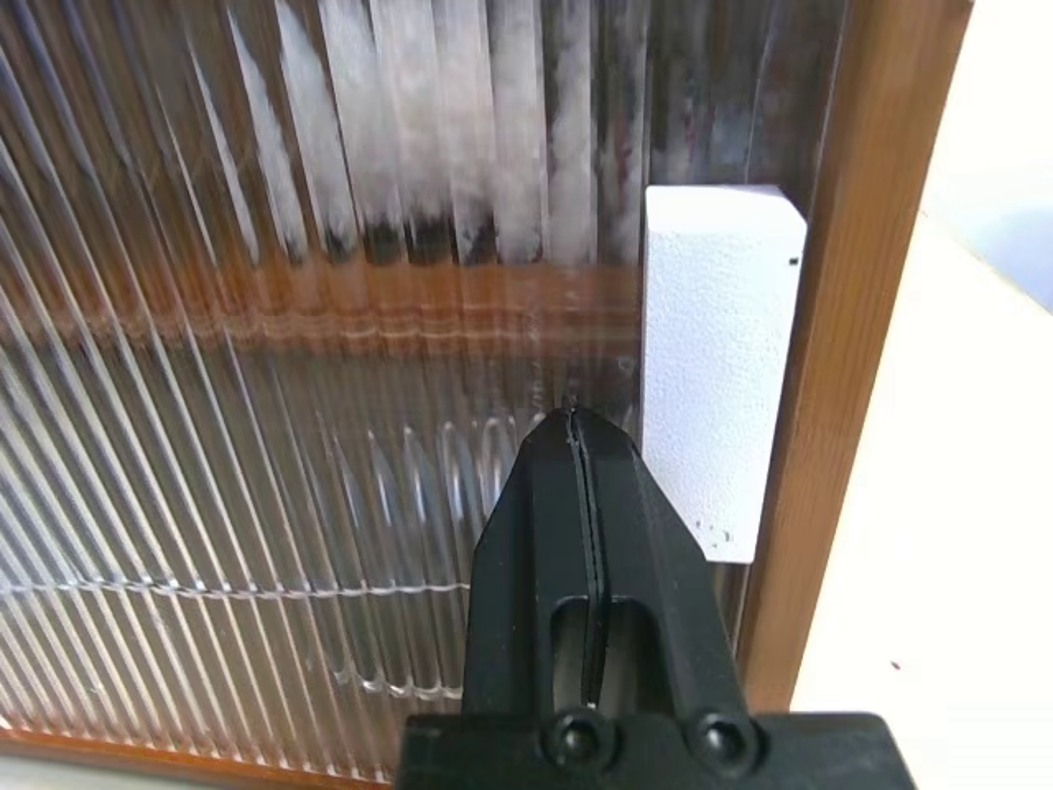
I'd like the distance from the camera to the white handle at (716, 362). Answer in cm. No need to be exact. 9
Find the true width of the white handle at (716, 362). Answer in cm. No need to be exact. 2
